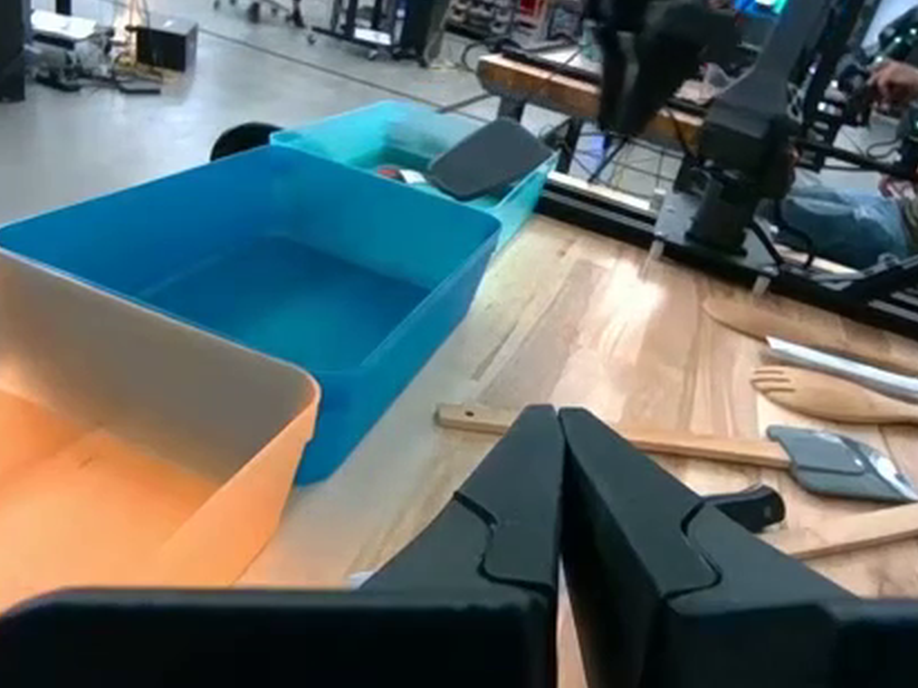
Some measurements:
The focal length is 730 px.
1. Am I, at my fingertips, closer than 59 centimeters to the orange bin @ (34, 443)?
yes
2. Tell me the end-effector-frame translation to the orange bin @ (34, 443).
left: 20.6 centimeters, then down: 9.6 centimeters, then forward: 17.5 centimeters
